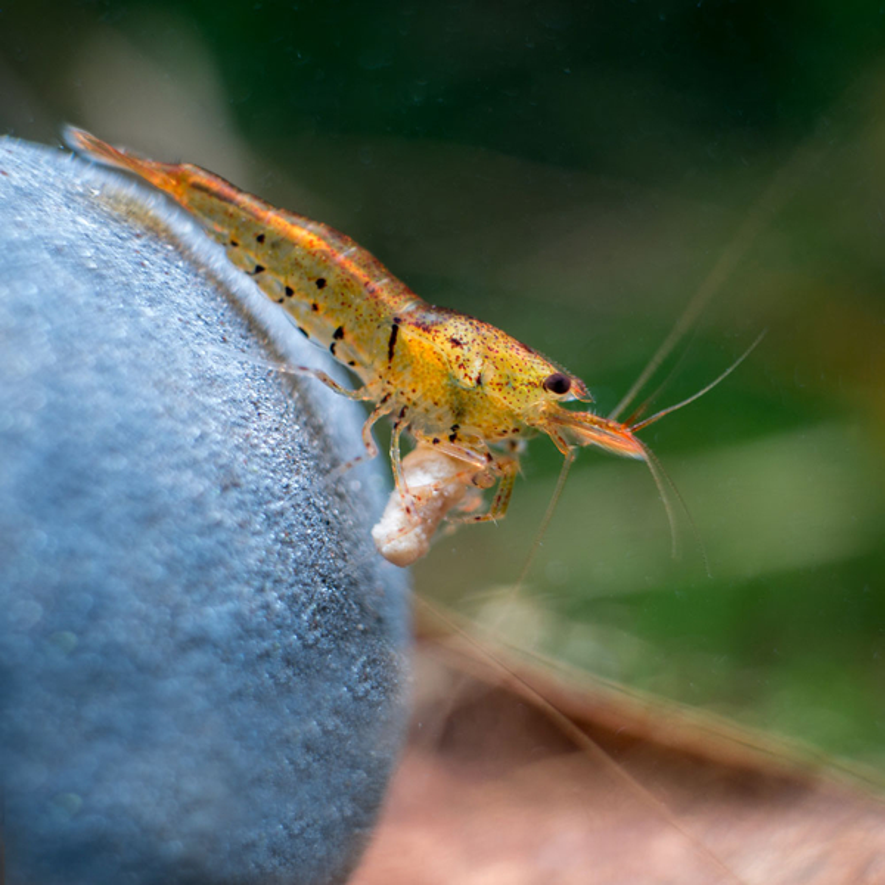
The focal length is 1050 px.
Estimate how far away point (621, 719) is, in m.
0.036
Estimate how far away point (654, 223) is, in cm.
4.7
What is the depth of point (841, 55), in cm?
4.5
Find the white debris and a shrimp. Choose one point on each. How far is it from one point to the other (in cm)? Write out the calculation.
White debris: pixel (427, 503), depth: about 3.6 cm
Shrimp: pixel (401, 351), depth: about 4.1 cm
Offset across the image: about 0.6 cm
Depth offset = 4.1 - 3.6 = 0.5 cm
Distance = sqrt(offset across the image^2 + depth offset^2) = sqrt(0.6^2 + 0.5^2) = 0.8 cm
